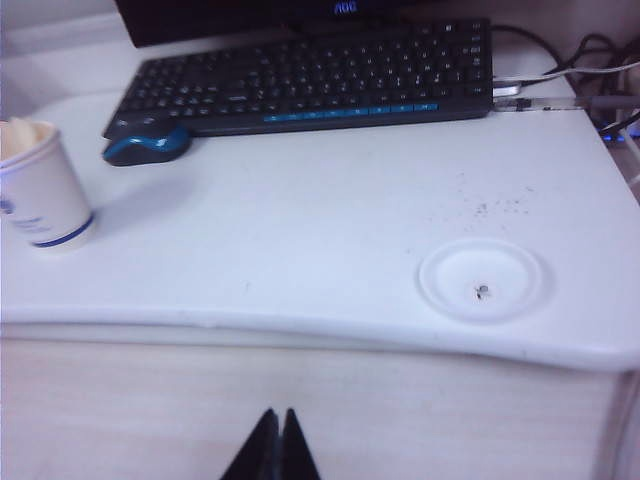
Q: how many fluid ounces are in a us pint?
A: there are 16 us fluid ounces in a us pint.
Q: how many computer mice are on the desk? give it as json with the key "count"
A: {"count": 1}
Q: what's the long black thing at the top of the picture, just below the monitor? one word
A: keyboard
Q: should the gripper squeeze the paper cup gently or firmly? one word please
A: gently
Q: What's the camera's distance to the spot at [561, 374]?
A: 0.283 metres.
